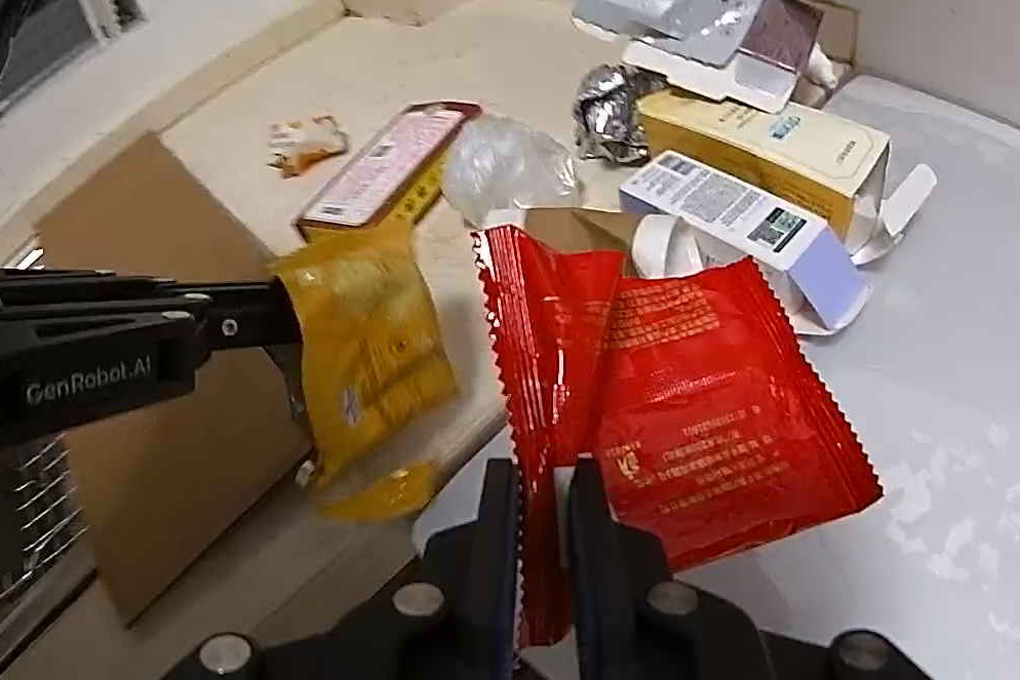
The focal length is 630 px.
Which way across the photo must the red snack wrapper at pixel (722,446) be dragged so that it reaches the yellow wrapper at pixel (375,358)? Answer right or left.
left
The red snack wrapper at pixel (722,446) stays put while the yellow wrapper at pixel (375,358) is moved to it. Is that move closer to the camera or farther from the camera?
closer
